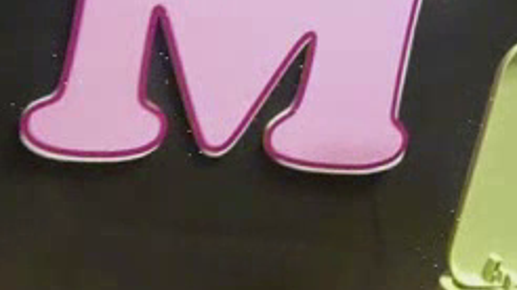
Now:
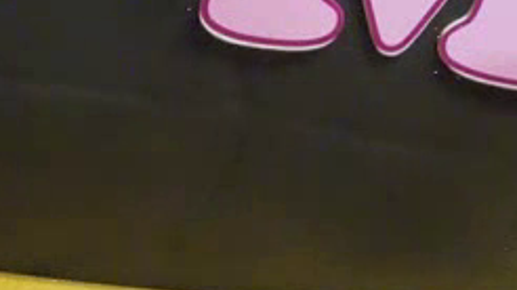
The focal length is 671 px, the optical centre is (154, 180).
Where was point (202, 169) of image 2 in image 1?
[37, 279]
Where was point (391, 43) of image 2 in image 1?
[216, 143]
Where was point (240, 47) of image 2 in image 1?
[64, 162]
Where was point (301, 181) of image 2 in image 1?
[137, 282]
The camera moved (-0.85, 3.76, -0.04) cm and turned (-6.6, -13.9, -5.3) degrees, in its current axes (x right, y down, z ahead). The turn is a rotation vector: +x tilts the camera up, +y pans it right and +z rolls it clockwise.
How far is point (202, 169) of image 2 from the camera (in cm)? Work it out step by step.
Same point in image 1: (37, 279)
Lens distortion: too large to triangulate
Depth ≈ 58.4 cm
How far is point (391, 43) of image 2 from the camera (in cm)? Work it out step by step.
Same point in image 1: (216, 143)
Lens distortion: too large to triangulate
Depth ≈ 51.1 cm
